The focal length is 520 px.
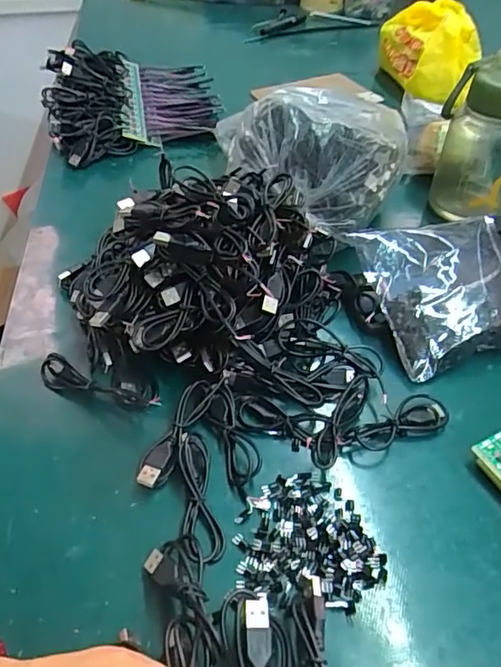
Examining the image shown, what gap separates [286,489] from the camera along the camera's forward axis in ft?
1.170

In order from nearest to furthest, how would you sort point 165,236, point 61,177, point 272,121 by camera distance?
1. point 165,236
2. point 272,121
3. point 61,177

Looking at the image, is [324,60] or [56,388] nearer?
[56,388]

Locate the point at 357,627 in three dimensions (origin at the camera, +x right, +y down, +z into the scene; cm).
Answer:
(6.1, 16.8, 30.2)

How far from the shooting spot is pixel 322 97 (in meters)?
0.514

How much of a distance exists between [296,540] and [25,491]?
183 millimetres

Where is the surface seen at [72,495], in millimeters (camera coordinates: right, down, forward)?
(-119, 108, 350)

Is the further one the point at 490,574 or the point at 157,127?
the point at 157,127

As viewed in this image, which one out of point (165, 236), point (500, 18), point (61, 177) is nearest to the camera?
point (165, 236)

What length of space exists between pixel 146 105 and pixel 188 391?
49.9 centimetres

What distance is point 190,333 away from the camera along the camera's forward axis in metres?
0.404

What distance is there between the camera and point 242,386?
41.3 centimetres

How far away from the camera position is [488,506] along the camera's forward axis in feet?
1.172

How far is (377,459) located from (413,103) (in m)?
0.450

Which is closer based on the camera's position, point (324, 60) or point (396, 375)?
point (396, 375)

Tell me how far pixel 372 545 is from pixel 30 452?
0.245 metres

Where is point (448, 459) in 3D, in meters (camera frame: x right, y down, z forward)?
(0.143, 0.092, 0.381)

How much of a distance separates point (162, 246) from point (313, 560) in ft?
0.806

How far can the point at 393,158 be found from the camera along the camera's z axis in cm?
50.3

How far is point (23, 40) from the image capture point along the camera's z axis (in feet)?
3.820

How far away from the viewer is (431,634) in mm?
299

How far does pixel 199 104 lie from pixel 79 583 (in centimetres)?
62.0

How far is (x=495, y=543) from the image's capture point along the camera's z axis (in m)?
0.340
